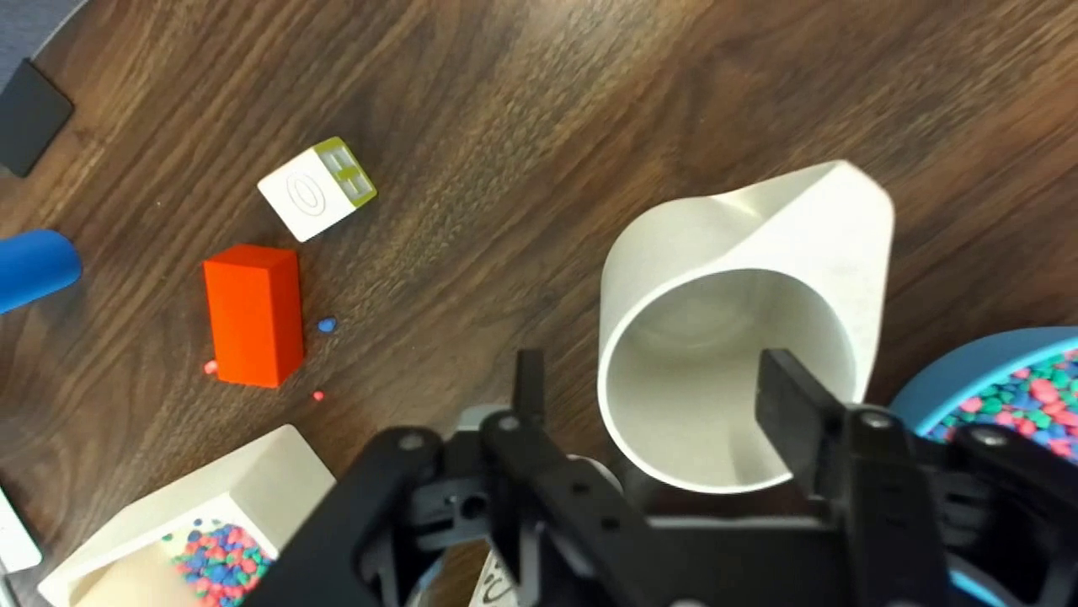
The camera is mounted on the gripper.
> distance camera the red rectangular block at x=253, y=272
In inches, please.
About 11 inches from the camera.
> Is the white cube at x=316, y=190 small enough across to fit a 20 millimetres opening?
Nope
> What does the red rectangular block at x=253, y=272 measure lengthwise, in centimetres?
Looks like 7 centimetres.
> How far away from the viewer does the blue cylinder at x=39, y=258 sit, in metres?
Its depth is about 0.30 metres.
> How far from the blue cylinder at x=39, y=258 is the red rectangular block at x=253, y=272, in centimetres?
Roughly 11 centimetres in a straight line.
